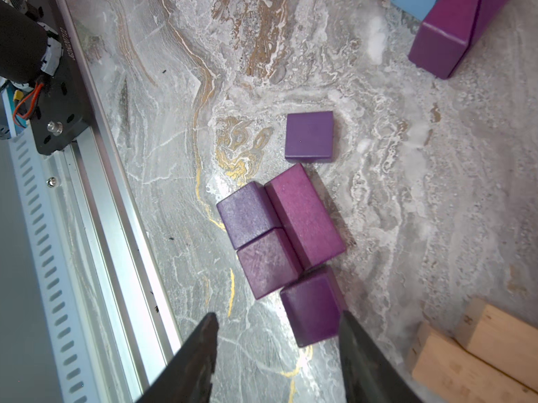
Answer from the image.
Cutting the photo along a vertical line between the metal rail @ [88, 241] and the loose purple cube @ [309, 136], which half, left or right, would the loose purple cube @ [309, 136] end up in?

right

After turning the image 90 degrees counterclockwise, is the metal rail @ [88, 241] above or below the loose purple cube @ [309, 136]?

below

